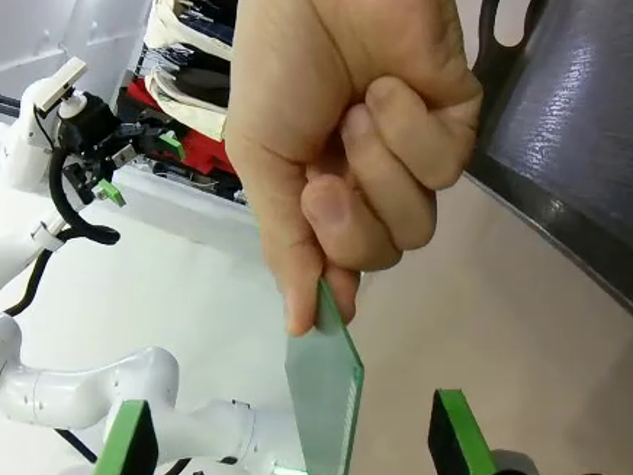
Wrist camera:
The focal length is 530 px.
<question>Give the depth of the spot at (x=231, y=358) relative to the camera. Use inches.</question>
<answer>81 in</answer>
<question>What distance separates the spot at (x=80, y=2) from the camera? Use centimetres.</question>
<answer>364 cm</answer>
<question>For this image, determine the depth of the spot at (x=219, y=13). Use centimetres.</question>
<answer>162 cm</answer>
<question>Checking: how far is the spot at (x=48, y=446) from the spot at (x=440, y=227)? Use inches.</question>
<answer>101 in</answer>
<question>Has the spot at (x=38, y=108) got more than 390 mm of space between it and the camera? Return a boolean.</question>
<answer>true</answer>
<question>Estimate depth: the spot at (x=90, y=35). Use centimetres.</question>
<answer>421 cm</answer>
